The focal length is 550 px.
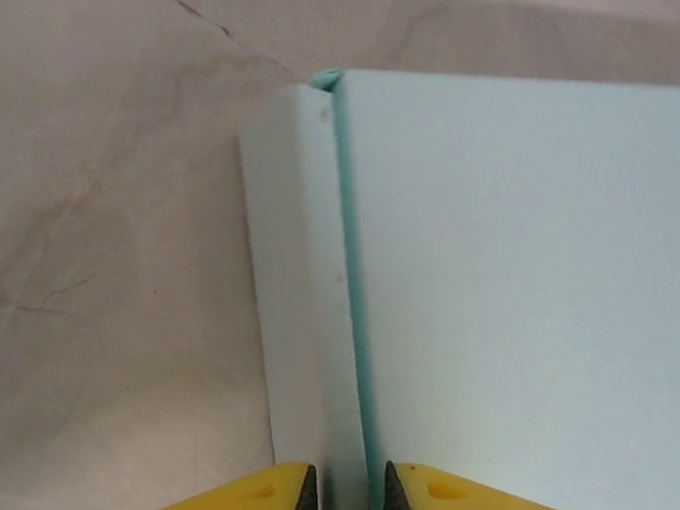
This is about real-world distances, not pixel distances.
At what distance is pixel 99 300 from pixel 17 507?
0.042 metres

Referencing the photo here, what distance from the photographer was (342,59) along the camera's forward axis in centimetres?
13.2

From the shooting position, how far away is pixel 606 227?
123mm

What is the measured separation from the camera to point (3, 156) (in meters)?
0.101

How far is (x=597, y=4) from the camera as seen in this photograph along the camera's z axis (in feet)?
0.566

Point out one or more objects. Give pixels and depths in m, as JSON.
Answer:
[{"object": "paper box", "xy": [565, 296], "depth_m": 0.117}]

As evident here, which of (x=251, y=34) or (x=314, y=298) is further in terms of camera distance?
(x=251, y=34)

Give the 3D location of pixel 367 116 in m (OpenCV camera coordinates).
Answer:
(0.005, -0.025, 0.100)

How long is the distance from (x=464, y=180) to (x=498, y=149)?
0.036 ft

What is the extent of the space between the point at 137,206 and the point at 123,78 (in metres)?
0.025

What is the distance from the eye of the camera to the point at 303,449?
0.105 meters

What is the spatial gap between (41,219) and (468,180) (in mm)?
82

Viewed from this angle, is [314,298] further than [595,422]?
No

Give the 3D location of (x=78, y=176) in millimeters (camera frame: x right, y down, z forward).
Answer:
(-50, -15, 107)

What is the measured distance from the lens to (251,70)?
0.122m

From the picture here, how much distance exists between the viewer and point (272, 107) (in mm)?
103

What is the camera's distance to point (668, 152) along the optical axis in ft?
0.436
